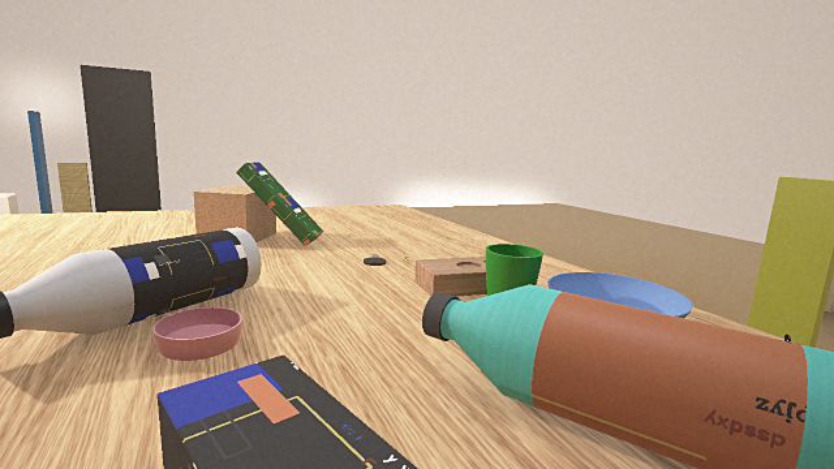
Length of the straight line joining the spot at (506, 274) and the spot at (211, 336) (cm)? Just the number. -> 23.3
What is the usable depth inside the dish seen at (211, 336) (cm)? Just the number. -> 1.3
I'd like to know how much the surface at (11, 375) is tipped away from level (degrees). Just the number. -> 0
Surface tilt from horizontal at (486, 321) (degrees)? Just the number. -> 59
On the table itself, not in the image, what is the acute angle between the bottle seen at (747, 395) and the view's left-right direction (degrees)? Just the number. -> 34
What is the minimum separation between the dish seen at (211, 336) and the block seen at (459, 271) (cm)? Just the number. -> 17.5
